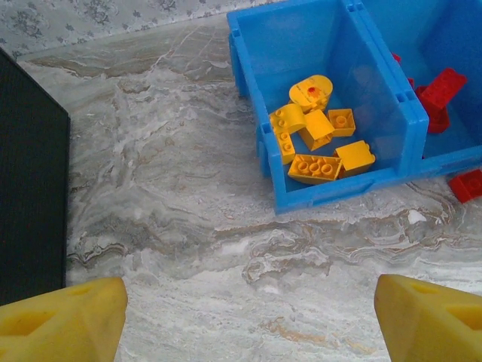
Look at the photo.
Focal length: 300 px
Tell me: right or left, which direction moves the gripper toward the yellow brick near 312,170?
right

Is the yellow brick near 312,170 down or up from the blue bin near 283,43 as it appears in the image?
down

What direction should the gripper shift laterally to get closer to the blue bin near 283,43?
right

